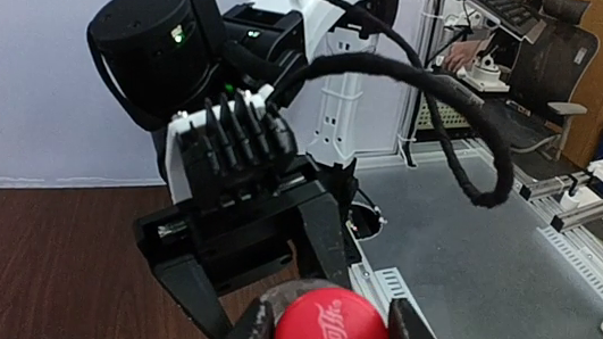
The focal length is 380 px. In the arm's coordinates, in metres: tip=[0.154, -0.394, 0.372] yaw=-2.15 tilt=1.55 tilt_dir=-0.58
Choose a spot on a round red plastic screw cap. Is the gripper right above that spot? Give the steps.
Round red plastic screw cap: at (329, 333)
Spot straight below the gripper: (330, 315)
Gap right in the picture ≈ -0.001 m
Gap up in the picture ≈ -0.010 m
Picture right, in the arm's axes = (cos(yaw), sin(yaw)) = (cos(-2.15), sin(-2.15)) = (-0.547, -0.837)
Picture up, in the arm's axes = (-sin(yaw), cos(yaw)) = (0.837, -0.547)
Move = gap right * picture right + gap up * picture up = -0.001 * (-0.547, -0.837) + (-0.010) * (0.837, -0.547) = (-0.008, 0.006) m
New position = tip + move = (0.154, -0.394) + (-0.008, 0.006) = (0.146, -0.388) m
Distance to move = sqrt((-0.008)^2 + 0.006^2) = 0.010 m
Lined up (within 0.02 m)? 0.010 < 0.02, so yes
